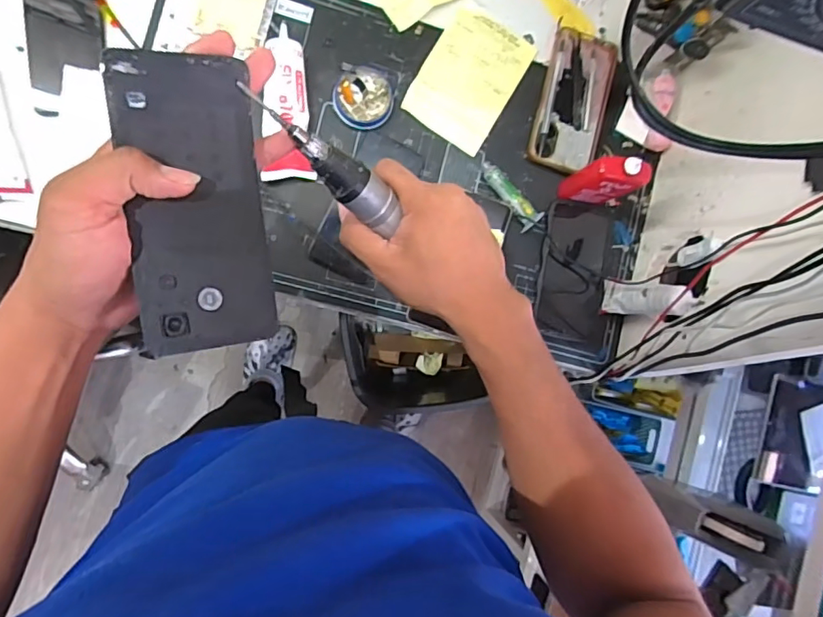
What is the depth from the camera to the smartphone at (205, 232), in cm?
29.2
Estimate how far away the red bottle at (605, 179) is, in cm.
56.1
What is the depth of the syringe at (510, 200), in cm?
59.6
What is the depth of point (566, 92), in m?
0.604
